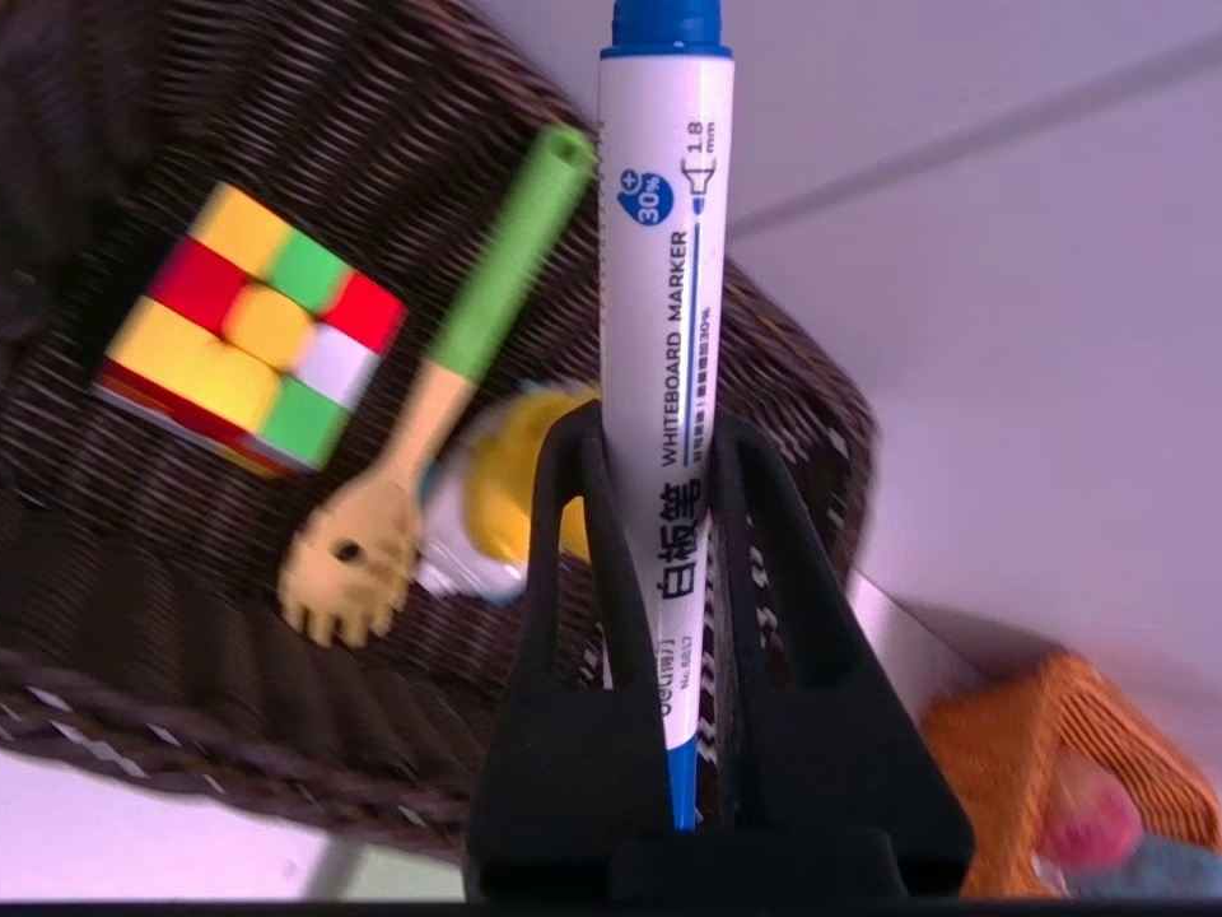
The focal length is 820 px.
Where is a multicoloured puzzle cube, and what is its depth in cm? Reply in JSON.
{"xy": [250, 345], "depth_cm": 21.4}
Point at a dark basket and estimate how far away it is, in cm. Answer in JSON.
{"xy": [28, 552], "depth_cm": 20.5}
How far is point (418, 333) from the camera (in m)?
0.312
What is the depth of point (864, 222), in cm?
24.8
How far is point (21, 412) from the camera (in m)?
0.234
